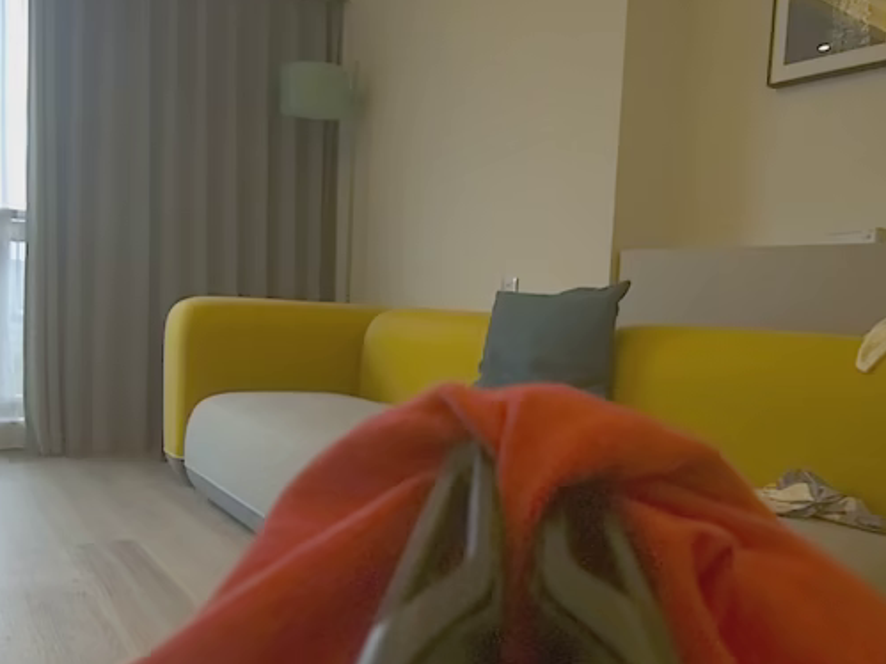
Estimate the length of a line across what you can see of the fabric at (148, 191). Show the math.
Actual span ≈ 118.7 cm
Edge pixels: (31, 190), (336, 194)
Span in the image = √((336 − 31)² + (194 − 190)²) = 305 px
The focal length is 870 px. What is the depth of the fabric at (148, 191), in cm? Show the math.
Distance = focal length × actual span / span in the image = 870 × 118.7 / 305 = 338.6 cm
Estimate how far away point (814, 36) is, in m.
2.31
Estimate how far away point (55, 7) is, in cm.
316.3
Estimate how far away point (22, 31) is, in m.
3.16
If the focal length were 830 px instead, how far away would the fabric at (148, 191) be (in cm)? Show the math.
Distance = focal length × actual span / span in the image = 830 × 118.7 / 305 = 323.0 cm
